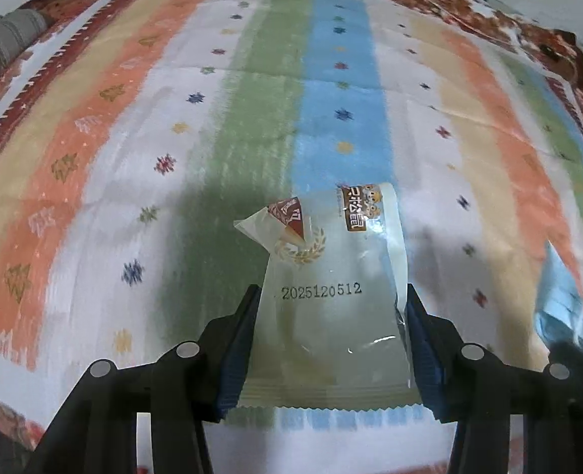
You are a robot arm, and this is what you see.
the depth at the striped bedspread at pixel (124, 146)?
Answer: about 0.299 metres
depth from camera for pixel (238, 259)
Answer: about 0.263 metres
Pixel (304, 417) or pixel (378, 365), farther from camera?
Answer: pixel (304, 417)
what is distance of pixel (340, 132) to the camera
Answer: about 0.349 metres
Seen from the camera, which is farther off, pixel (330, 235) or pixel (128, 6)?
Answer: pixel (128, 6)
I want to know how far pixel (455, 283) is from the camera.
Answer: about 0.277 metres
